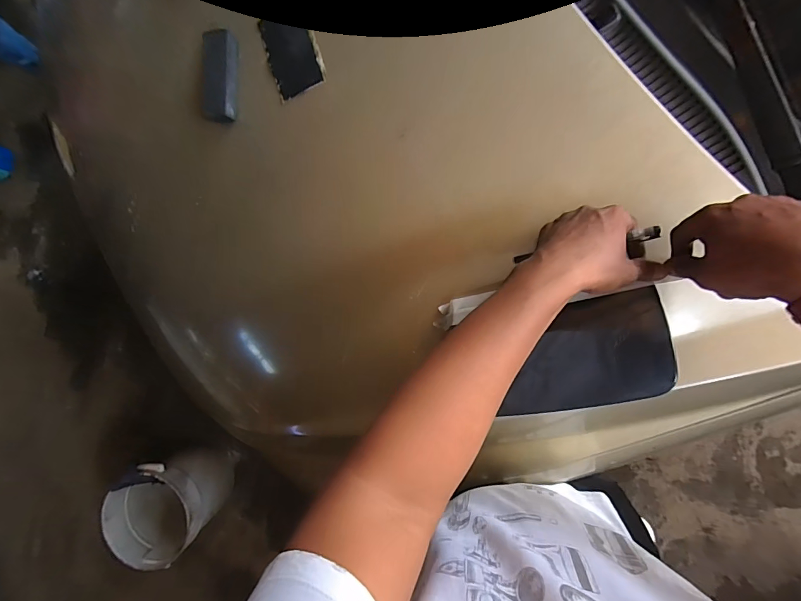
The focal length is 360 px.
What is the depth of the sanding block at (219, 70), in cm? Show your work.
Edge pixels: (220, 28), (219, 123)
Real size ≈ 13.3 cm
Size in the image = √((220 − 219)² + (123 − 28)²) = 95 px
Distance = focal length × real size ÷ size in the image = 360 × 13.3 ÷ 95 = 50.4 cm
